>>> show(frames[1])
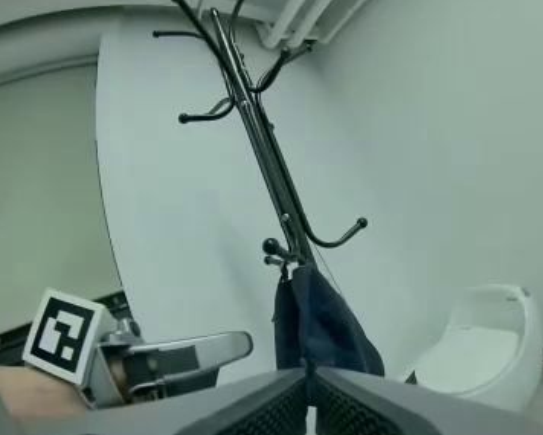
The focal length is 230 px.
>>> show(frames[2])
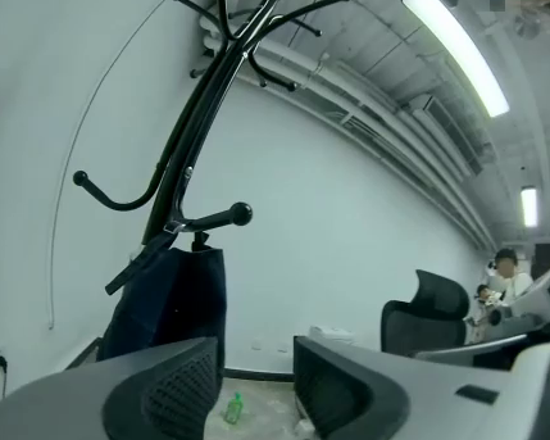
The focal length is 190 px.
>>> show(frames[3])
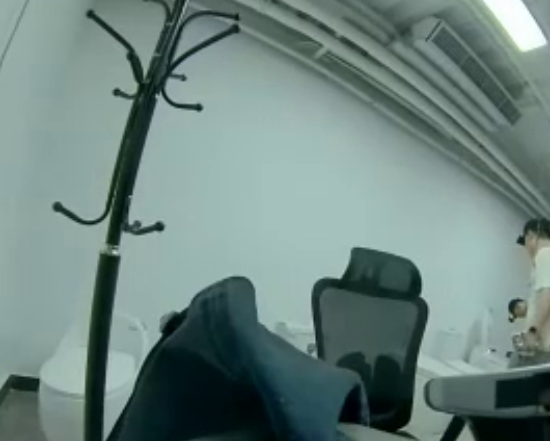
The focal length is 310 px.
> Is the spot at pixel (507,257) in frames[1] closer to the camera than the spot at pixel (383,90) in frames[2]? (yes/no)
Yes.
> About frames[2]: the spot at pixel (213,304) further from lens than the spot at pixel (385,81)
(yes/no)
No.
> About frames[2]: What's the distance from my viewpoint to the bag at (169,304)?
0.5 feet.
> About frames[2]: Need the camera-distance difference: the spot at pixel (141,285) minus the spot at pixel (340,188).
-5.7 feet.
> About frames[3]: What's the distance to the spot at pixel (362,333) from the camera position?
3.7 feet.
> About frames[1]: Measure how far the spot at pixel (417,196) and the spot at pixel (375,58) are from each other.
3.2 feet.
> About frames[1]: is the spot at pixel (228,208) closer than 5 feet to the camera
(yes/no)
Yes.
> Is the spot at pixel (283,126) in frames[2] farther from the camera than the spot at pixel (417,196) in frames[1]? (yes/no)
Yes.
